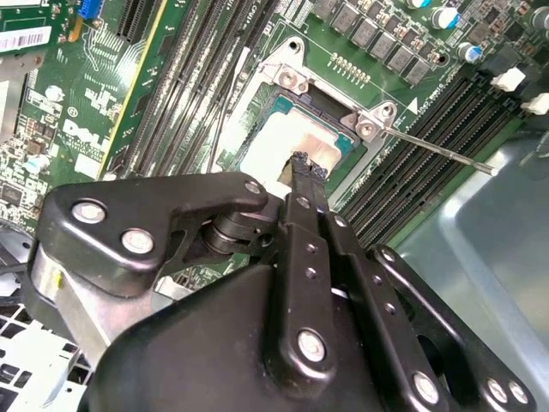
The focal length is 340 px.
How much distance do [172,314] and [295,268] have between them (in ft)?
0.099

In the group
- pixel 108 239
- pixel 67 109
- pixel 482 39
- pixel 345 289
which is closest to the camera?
pixel 108 239

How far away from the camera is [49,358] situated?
0.772ft

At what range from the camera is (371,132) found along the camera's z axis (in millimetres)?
171

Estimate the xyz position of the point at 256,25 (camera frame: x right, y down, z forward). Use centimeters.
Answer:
(-0.8, -8.0, 15.2)

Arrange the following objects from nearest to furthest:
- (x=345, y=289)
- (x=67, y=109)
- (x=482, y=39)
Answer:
1. (x=345, y=289)
2. (x=482, y=39)
3. (x=67, y=109)

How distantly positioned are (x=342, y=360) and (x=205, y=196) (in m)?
0.054

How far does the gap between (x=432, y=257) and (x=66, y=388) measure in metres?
0.213

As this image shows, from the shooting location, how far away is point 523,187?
0.528 ft

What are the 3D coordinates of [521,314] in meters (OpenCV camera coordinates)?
(0.098, 0.043, 0.132)

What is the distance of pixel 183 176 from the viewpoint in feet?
0.324

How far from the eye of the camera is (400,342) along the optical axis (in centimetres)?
7.4

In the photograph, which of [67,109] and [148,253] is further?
[67,109]

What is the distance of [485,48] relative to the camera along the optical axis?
15.3cm

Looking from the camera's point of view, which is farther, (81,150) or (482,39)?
(81,150)

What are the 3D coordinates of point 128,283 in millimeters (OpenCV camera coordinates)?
(-28, 16, 67)

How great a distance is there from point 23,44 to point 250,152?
10.1cm

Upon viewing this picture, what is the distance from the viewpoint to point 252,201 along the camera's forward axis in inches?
4.20

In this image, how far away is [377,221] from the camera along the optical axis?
203mm

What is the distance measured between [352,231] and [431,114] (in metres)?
0.084

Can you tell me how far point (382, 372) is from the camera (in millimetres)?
70

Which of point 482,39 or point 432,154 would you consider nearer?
point 482,39

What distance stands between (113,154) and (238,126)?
62 millimetres
